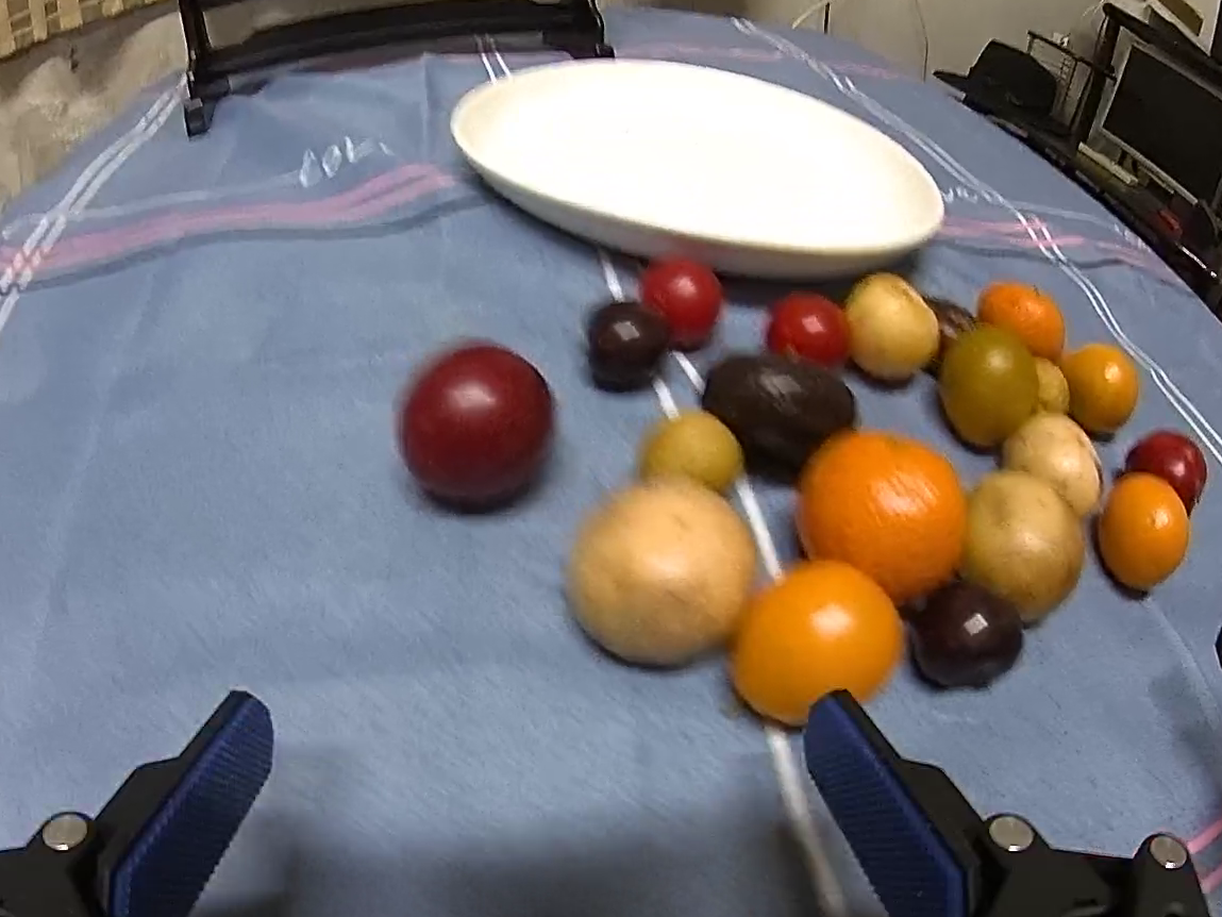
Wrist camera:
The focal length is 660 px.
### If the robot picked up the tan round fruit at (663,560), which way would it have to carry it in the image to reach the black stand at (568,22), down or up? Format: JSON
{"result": "up"}

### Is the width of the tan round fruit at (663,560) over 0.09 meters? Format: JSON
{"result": false}

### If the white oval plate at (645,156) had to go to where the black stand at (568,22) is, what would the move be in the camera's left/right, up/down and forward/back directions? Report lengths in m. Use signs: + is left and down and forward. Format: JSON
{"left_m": 0.031, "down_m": -0.245, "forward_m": 0.152}

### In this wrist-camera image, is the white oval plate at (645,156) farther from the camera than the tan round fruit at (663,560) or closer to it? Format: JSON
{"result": "farther"}

